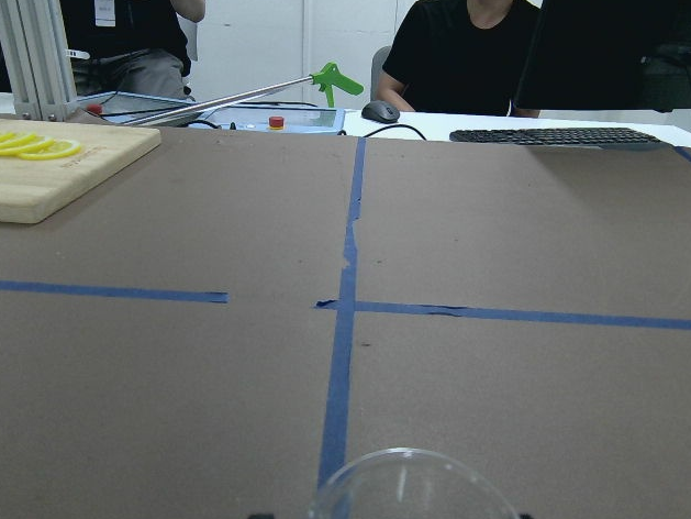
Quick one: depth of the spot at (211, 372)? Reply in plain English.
Its depth is about 24.7 centimeters.
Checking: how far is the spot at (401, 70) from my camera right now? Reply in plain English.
Estimated at 157.4 centimeters.
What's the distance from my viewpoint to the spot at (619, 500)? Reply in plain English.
It's 19.3 centimeters away.
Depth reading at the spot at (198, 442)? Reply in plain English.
Its depth is about 20.9 centimeters.
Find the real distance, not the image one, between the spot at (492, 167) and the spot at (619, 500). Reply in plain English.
Looks like 42.5 centimeters.
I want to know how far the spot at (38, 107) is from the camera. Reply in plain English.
It's roughly 62.4 centimeters from the lens.
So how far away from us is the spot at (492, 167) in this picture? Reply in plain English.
It's 56.7 centimeters away.
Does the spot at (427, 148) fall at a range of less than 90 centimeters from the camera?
yes
